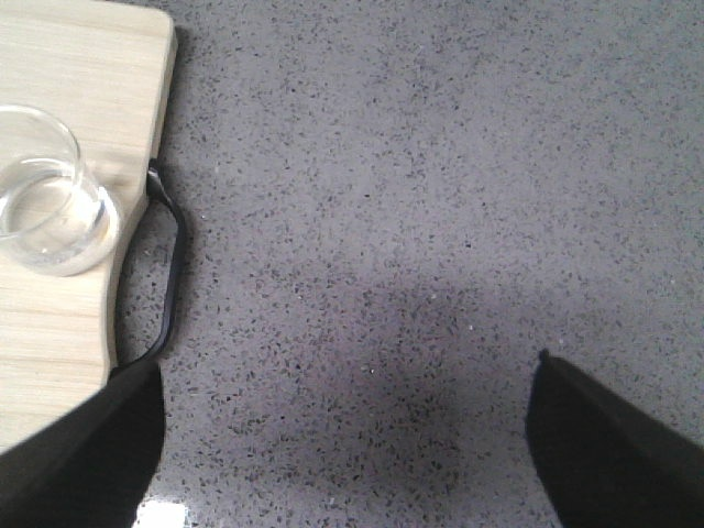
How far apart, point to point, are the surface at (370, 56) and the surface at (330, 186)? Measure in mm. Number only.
88

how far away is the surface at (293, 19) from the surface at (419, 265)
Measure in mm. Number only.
162

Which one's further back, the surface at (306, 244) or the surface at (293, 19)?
surface at (293, 19)

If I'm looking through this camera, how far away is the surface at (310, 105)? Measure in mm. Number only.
299

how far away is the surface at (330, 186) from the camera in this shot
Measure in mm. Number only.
285

